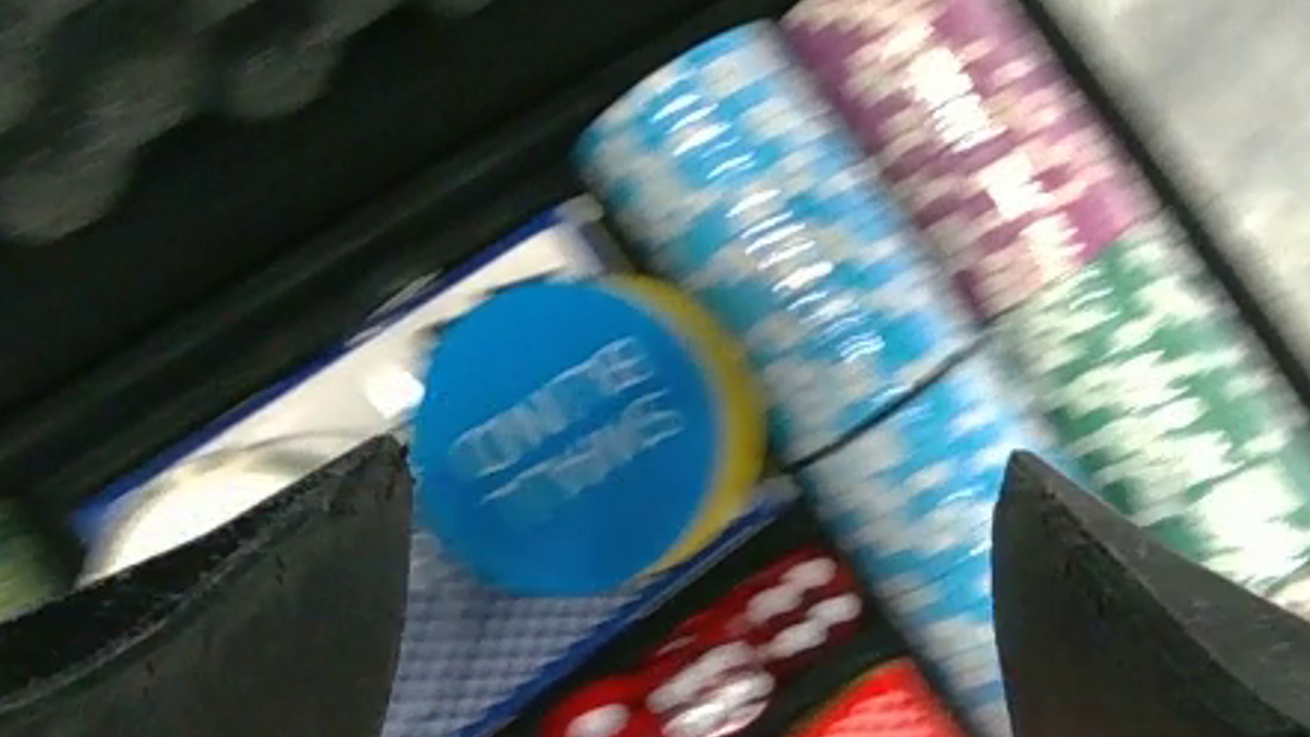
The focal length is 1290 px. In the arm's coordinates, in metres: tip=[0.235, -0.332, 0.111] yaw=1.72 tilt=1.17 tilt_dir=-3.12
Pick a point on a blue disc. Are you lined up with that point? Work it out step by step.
Blue disc: at (568, 438)
Going straight down, the gripper lands at: (614, 522)
Offset right in the picture: about -0.007 m
Offset up in the picture: about 0.012 m
Picture right, in the arm's axes = (cos(yaw), sin(yaw)) = (cos(1.72), sin(1.72)) = (-0.149, 0.989)
Picture up, in the arm's axes = (-sin(yaw), cos(yaw)) = (-0.989, -0.149)
Move = offset right * picture right + offset up * picture up = -0.007 * (-0.149, 0.989) + 0.012 * (-0.989, -0.149) = (-0.011, -0.009) m
Target = tip + move = (0.235, -0.332) + (-0.011, -0.009) = (0.224, -0.341) m
Length of the move = sqrt((-0.011)^2 + (-0.009)^2) = 0.014 m
Lined up (within 0.02 m)? 0.014 < 0.02, so yes
